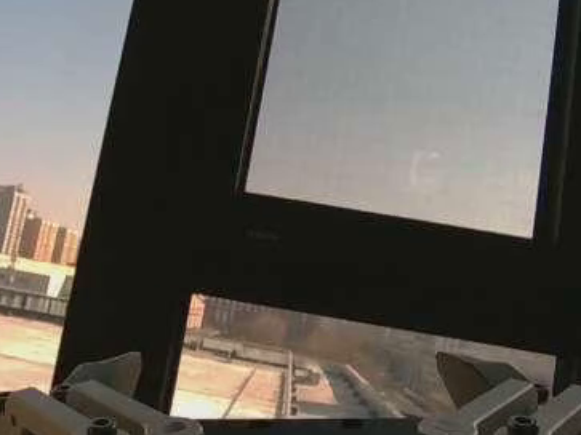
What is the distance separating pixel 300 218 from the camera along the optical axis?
96.4 centimetres

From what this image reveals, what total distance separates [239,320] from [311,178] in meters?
0.249

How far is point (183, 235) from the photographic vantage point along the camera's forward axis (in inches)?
37.91

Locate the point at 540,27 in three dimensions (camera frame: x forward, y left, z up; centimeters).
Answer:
(102.0, -39.5, 30.1)

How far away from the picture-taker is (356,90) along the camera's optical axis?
3.321 feet

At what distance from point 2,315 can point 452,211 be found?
2.517 feet

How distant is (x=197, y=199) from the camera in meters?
0.969

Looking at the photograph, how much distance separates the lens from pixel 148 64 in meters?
0.990

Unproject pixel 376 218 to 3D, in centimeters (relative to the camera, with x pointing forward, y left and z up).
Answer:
(95.3, -12.8, -0.1)

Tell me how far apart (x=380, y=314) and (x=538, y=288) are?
230 millimetres

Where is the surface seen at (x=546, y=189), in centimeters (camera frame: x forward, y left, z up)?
(97.7, -38.8, 4.3)

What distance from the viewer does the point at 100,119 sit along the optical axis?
108.1 cm

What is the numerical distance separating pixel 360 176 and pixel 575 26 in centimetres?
40.4

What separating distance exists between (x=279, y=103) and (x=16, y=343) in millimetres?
601

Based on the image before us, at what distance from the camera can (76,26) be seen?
43.32 inches

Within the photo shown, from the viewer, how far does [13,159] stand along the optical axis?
1081mm

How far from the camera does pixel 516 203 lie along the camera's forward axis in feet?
3.226

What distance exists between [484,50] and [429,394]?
0.544 meters
